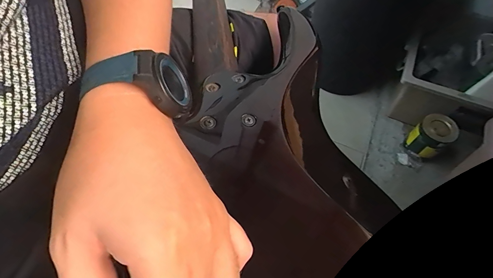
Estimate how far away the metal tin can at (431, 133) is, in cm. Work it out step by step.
Endpoints: (413, 154), (451, 118)
Real span: about 16.9 cm
Span in the image = sqrt((451 - 413)^2 + (154 - 118)^2) = 52 px
Focal length: about 290 px
Distance from the camera = focal length * real span / span in the image = 290 * 16.9 / 52 = 94.2 cm
